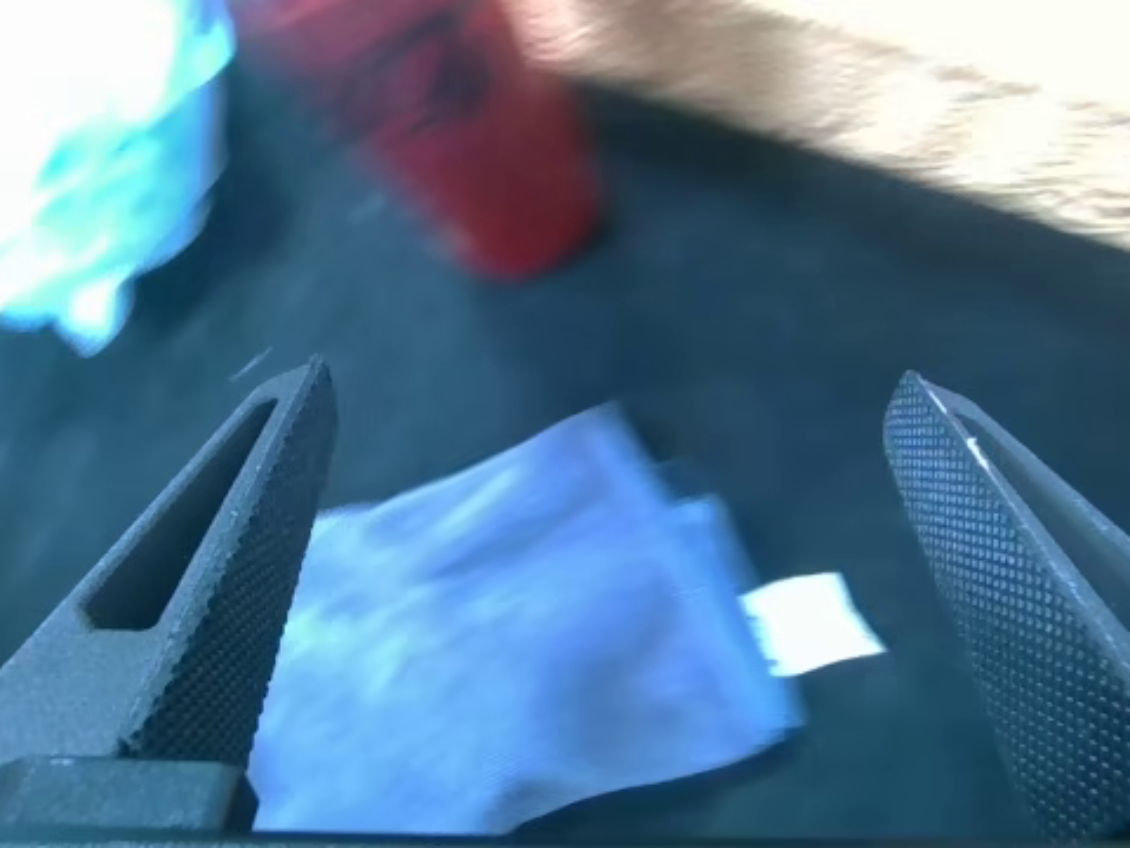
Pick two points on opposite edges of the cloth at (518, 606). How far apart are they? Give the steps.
Real size ≈ 10.3 cm
Edge pixels: (465, 470), (592, 797)
Size in the image = √((592 - 465)² + (797 - 470)²) = 351 px
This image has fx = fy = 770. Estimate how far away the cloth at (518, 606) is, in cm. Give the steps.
Distance = focal length · real size / size in the image = 770 · 10.3 / 351 = 22.6 cm
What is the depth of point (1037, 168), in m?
0.204
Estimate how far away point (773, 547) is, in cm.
22.6
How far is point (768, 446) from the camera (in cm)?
23.1
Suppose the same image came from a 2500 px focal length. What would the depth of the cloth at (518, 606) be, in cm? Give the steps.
Distance = focal length · real size / size in the image = 2500 · 10.3 / 351 = 73.4 cm
